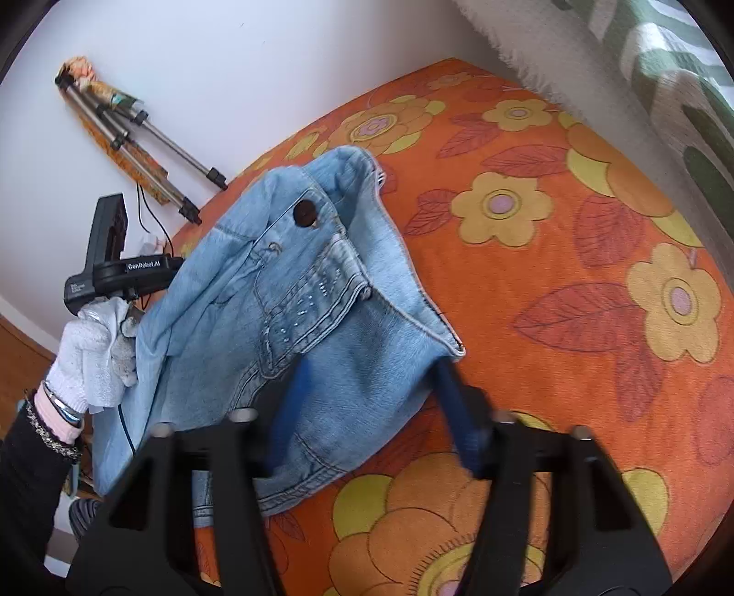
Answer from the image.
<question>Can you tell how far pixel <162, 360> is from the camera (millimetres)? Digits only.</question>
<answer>193</answer>
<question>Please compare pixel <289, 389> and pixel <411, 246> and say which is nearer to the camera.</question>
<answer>pixel <289, 389></answer>
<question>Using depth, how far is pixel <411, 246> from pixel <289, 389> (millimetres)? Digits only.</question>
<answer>110</answer>
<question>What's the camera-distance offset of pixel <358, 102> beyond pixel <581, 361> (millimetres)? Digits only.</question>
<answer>281</answer>
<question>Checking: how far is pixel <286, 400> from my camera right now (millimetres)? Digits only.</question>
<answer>84</answer>
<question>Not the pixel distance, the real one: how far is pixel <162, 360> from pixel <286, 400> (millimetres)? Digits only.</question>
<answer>188</answer>
